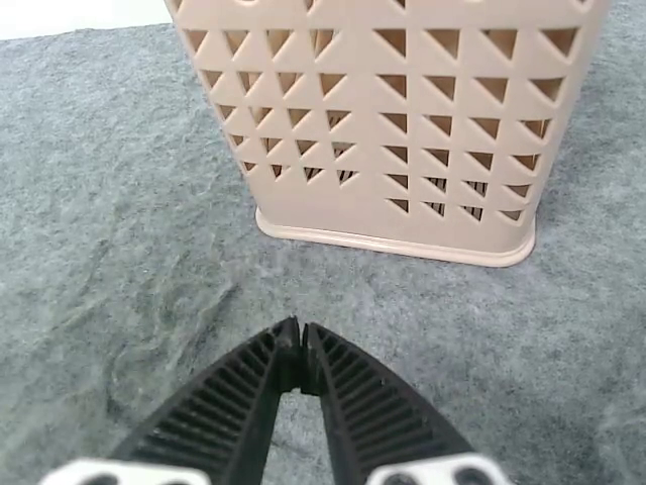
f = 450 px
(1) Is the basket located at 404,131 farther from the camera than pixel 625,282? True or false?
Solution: false
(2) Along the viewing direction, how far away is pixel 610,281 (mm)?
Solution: 198
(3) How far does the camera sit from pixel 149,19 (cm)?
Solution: 42.3
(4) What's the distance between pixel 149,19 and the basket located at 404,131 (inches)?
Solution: 14.3
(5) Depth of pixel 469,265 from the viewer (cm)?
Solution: 21.2
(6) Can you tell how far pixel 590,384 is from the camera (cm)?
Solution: 17.4
